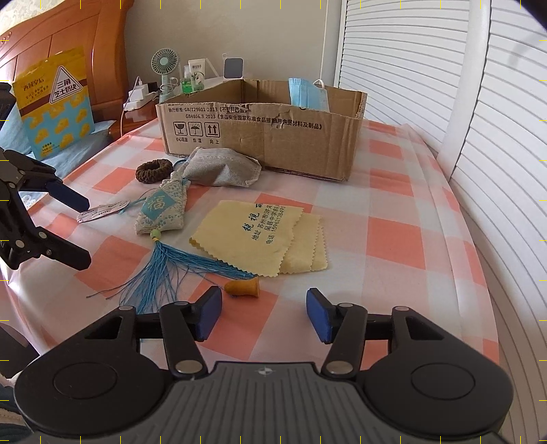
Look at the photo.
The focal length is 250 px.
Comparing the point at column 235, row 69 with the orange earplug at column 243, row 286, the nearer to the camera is the orange earplug at column 243, row 286.
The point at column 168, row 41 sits 77.4 centimeters from the camera.
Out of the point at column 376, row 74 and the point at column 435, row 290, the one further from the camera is the point at column 376, row 74.
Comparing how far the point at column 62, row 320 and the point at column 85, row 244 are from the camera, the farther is the point at column 85, row 244.
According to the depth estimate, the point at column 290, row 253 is 19.5 centimeters from the camera.
